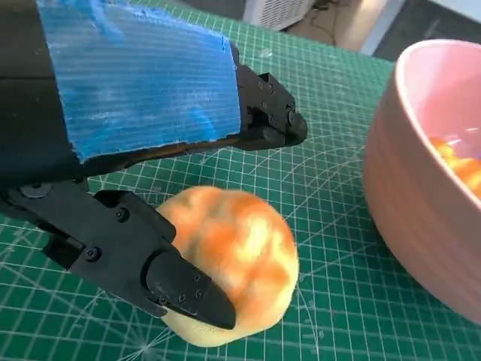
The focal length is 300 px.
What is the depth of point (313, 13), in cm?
177.4
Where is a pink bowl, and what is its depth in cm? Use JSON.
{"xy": [425, 212], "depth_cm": 12.9}
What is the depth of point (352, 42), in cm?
165.4
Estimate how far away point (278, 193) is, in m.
0.201
